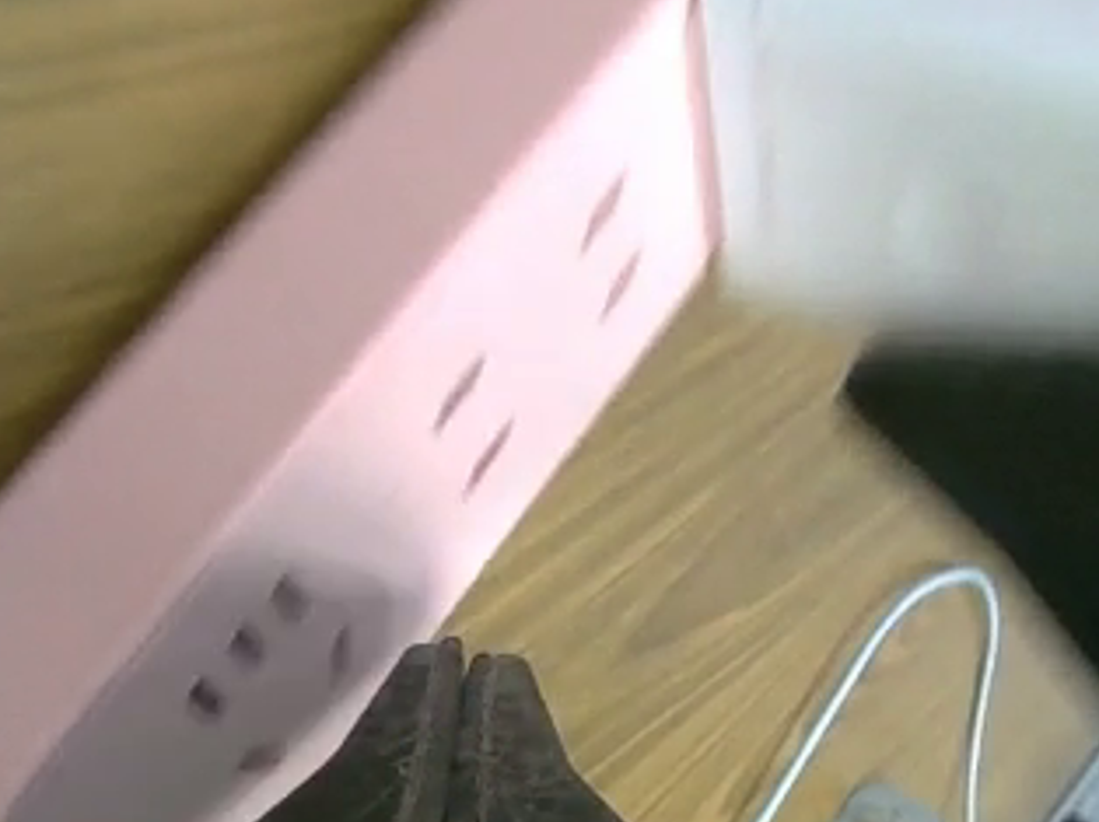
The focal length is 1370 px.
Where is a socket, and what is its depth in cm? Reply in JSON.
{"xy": [166, 624], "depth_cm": 12.3}
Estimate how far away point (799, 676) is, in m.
0.327
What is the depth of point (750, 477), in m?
0.276
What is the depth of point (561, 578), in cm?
23.3
